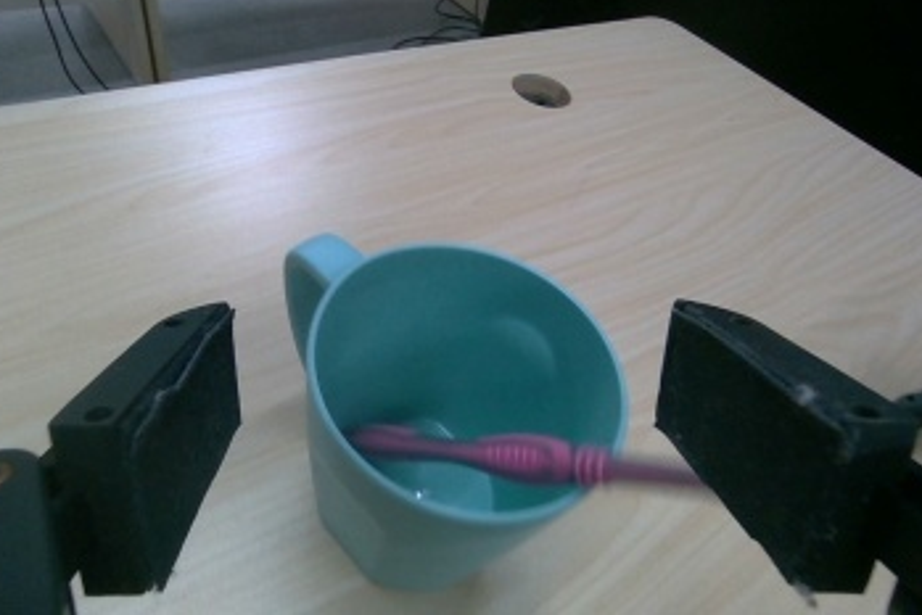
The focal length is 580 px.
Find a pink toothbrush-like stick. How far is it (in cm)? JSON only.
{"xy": [495, 455], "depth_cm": 16.2}
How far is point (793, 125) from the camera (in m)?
0.491
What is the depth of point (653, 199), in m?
0.388
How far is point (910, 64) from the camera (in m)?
0.806
